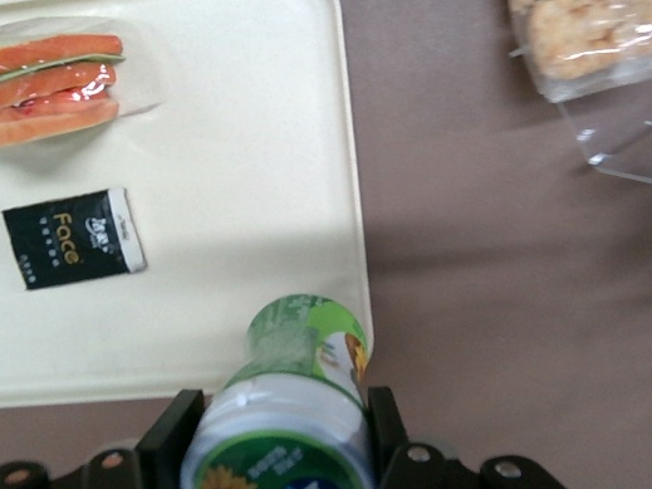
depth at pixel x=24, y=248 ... 29.8 cm
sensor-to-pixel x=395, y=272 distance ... 32.0 cm
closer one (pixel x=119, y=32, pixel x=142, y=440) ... pixel x=142, y=440
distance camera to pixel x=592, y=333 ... 32.1 cm
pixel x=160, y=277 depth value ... 32.8 cm
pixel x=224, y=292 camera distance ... 32.7 cm
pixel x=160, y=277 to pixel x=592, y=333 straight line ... 29.1 cm
